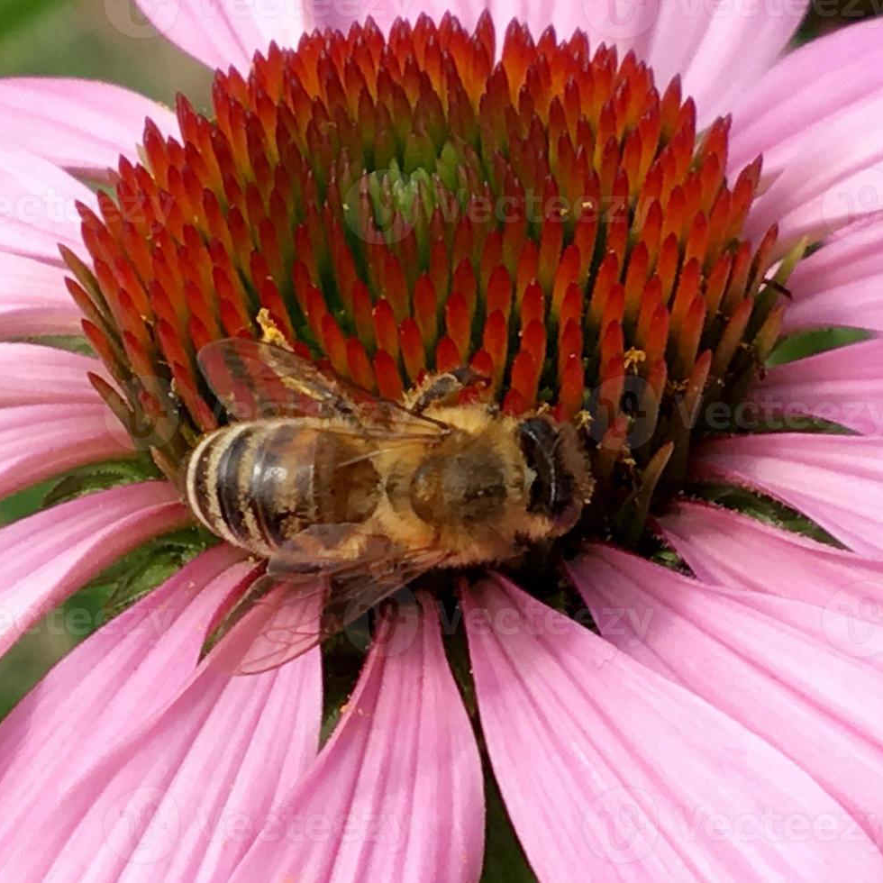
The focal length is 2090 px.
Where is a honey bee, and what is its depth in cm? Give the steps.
Location: (368, 480)
Opposite edges: (188, 467), (585, 498)
Apparent span = sqrt((585 - 188)^2 + (498 - 467)^2) = 398 px
Real span ≈ 1.3 cm
Distance from the camera = focal length * real span / apparent span = 2090 * 1.3 / 398 = 6.8 cm
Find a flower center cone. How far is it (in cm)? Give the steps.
Location: (441, 244)
Opposite edges: (83, 214), (778, 285)
Apparent span = sqrt((778 - 83)^2 + (285 - 214)^2) = 699 px
Real span ≈ 2.4 cm
Distance from the camera = focal length * real span / apparent span = 2090 * 2.4 / 699 = 7.2 cm
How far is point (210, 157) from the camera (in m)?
0.076
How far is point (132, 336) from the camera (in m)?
0.071
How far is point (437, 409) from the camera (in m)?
0.068
